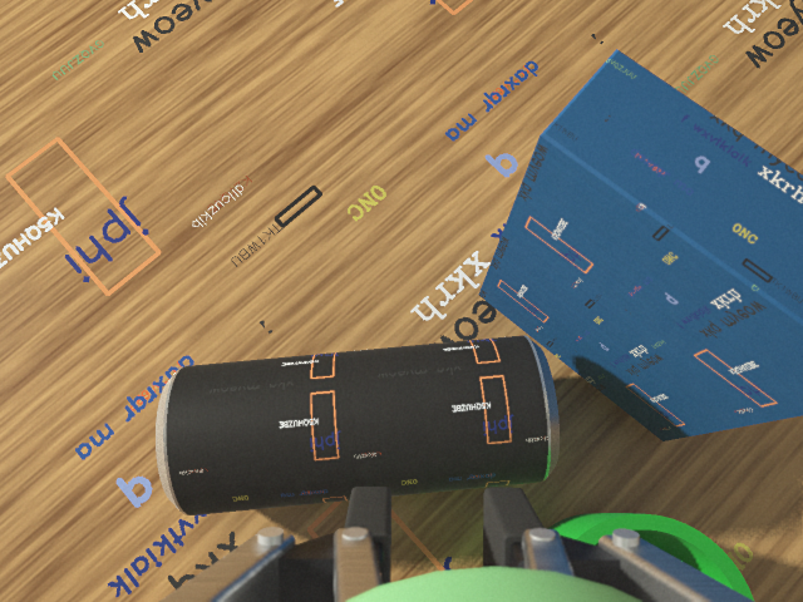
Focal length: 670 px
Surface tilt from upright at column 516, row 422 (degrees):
75
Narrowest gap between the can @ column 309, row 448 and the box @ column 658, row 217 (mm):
10
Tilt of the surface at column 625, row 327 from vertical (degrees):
0
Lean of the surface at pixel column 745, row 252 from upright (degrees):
90
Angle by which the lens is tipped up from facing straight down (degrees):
16
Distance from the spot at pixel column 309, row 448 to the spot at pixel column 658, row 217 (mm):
129
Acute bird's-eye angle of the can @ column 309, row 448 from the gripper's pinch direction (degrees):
6
